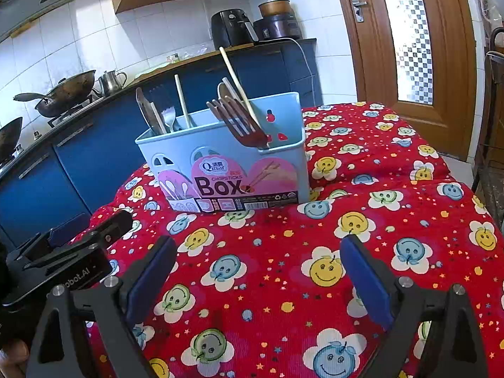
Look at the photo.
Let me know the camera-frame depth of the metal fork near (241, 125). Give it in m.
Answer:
0.172 meters
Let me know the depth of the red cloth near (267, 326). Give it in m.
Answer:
0.126 meters
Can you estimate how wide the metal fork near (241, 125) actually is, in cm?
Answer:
2.1 centimeters
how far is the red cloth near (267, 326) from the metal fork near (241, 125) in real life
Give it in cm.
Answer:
15.5 centimeters
